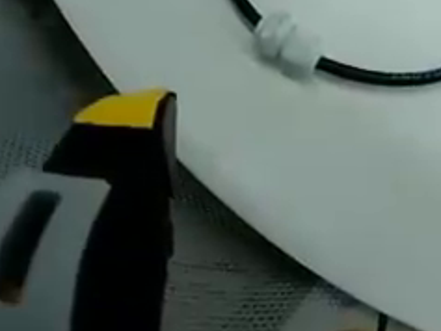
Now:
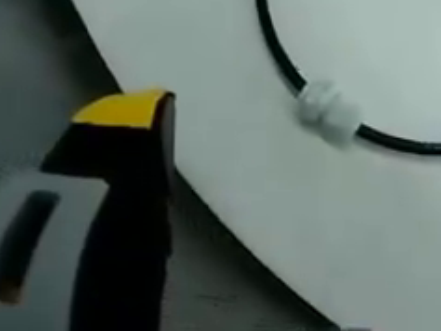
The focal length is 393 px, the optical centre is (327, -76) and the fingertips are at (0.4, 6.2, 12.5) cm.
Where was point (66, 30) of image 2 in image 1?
[37, 5]
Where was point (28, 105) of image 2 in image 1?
[8, 87]
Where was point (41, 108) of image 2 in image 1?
[21, 89]
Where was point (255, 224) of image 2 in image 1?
[236, 180]
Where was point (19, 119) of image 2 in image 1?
out of view
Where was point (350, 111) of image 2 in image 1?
[309, 44]
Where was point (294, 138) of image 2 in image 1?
[254, 76]
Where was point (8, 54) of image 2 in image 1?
out of view
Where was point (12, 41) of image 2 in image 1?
out of view
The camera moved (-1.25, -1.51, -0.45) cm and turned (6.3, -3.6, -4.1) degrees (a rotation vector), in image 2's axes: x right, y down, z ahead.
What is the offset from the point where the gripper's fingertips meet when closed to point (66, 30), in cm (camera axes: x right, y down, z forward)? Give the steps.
In image 1: (37, 5)
Lens distortion: too large to triangulate
Depth ~ 24.4 cm
Right of the camera ~ -19.9 cm
Down from the camera ~ 8.2 cm
Offset = (right, down, depth) - fingertips = (-19.9, 8.2, 24.4) - (0.4, 6.2, 12.5) = (-20.3, 2.0, 11.9) cm
Between the fingers? no
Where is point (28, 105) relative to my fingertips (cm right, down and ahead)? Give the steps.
In image 1: (8, 87)
Lens distortion: too large to triangulate
Depth ~ 17.2 cm
Right of the camera ~ -18.5 cm
Down from the camera ~ 11.3 cm
Offset = (right, down, depth) - fingertips = (-18.5, 11.3, 17.2) - (0.4, 6.2, 12.5) = (-18.9, 5.1, 4.7) cm
Between the fingers? no
